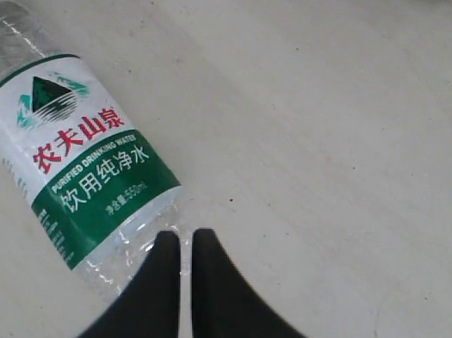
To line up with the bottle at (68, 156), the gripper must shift left.
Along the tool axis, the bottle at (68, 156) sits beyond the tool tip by 3.0 inches.
